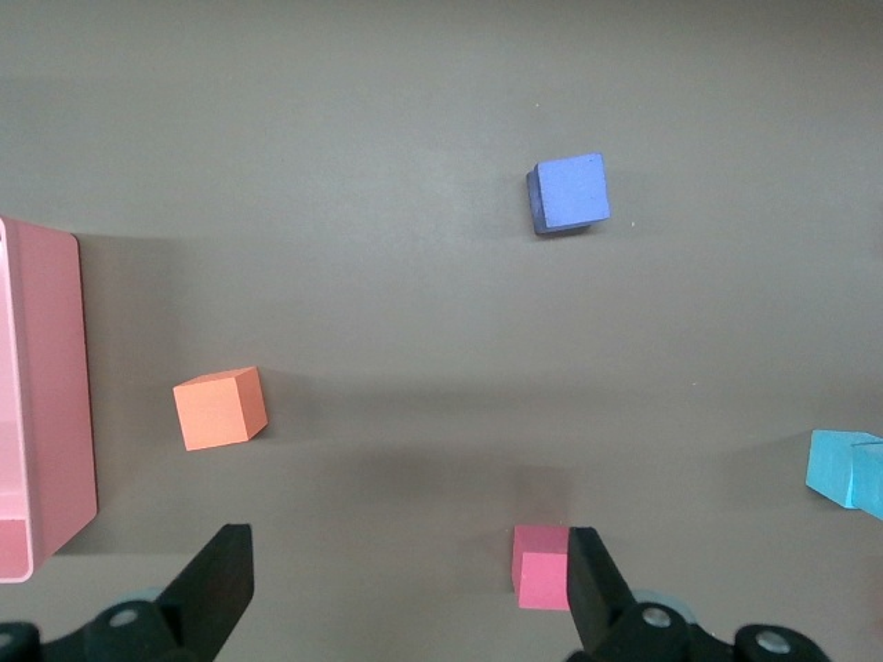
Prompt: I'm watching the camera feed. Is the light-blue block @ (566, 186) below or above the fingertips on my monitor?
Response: The light-blue block @ (566, 186) appears above the fingertips in the image.

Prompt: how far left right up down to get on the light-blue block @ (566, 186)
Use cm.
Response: Move 11.7cm to the right and 16.8cm up to align with the light-blue block @ (566, 186).

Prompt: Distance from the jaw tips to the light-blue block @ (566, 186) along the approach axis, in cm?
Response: About 32.8cm.

